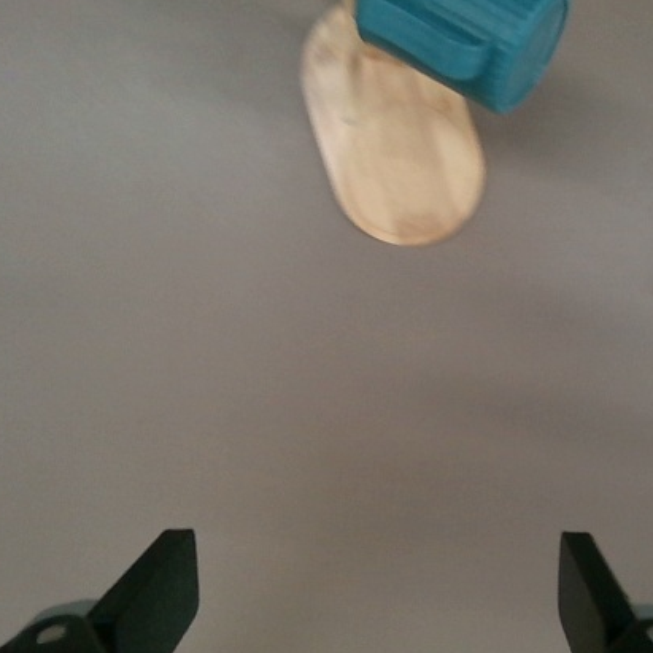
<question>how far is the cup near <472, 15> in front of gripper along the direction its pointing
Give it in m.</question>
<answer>Roughly 0.166 meters.</answer>
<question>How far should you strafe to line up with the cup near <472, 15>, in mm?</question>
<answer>38 millimeters to the right, approximately.</answer>
